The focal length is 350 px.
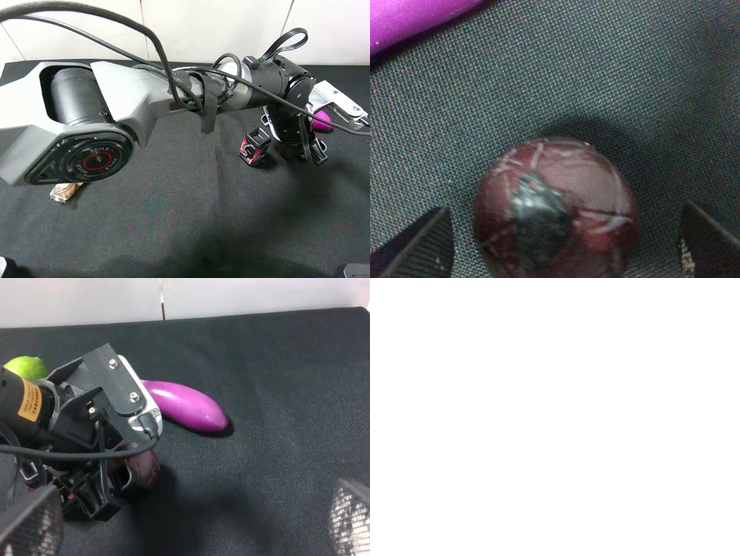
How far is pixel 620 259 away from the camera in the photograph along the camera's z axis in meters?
0.106

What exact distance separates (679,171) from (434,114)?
0.112 meters

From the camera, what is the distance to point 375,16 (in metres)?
0.133

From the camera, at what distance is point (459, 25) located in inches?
6.43

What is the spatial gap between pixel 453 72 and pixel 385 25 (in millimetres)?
34

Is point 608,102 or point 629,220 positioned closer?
point 629,220

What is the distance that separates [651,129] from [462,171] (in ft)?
0.284

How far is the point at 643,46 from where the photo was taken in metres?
0.164

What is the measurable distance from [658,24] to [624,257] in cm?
11.0

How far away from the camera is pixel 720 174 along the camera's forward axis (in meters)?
0.157

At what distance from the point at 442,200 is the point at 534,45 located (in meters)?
0.081

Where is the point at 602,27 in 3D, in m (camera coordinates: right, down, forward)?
(0.021, -0.053, 0.165)

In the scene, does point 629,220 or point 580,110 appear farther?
point 580,110

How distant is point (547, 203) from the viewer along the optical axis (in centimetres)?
10.2

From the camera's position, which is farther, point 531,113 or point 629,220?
point 531,113

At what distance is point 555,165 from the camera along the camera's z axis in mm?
106

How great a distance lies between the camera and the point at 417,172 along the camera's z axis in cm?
15.5

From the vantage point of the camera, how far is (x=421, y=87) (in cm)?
16.0

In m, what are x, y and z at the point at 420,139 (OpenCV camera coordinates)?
(-0.061, -0.001, 0.157)

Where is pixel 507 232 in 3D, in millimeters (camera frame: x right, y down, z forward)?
(-15, 27, 103)

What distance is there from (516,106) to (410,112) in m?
0.047
